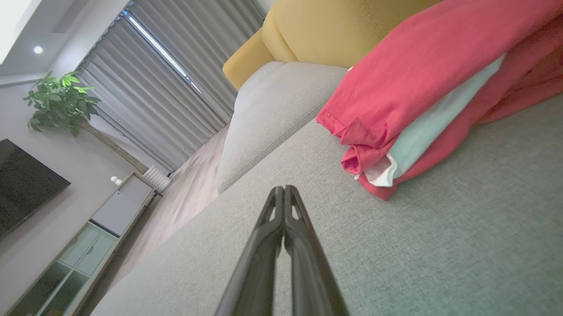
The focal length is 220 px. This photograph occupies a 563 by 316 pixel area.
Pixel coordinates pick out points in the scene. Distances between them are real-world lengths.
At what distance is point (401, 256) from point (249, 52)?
9.088 ft

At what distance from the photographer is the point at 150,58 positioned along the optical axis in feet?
10.175

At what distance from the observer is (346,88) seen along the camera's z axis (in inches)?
8.97

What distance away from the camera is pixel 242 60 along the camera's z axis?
250.8cm

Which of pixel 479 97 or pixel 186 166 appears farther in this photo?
pixel 186 166

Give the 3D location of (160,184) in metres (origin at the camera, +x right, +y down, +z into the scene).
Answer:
(-1.778, 0.143, 3.150)

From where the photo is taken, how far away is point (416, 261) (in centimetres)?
14.0

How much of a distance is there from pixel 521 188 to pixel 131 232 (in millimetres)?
3334

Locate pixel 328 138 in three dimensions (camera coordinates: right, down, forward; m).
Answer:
(0.067, -0.054, 0.311)

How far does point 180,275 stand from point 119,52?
3.972 m

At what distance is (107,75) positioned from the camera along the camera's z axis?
3.130 meters

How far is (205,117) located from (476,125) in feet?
12.556

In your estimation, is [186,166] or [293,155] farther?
[186,166]

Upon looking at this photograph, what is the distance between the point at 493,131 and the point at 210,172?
87.71 inches

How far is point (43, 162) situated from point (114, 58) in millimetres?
1761

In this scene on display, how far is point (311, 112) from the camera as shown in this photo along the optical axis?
22.66 inches

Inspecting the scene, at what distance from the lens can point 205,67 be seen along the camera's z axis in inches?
128.25

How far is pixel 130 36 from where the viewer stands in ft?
9.658

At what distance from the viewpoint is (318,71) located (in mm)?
718

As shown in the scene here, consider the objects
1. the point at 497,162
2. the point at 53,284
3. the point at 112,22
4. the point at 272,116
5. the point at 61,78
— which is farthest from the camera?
the point at 112,22

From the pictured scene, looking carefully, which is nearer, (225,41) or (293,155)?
(293,155)

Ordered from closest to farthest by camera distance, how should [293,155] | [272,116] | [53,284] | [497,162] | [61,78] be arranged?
1. [497,162]
2. [293,155]
3. [272,116]
4. [53,284]
5. [61,78]

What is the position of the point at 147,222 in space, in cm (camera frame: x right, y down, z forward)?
(-158.1, 55.6, 252.4)
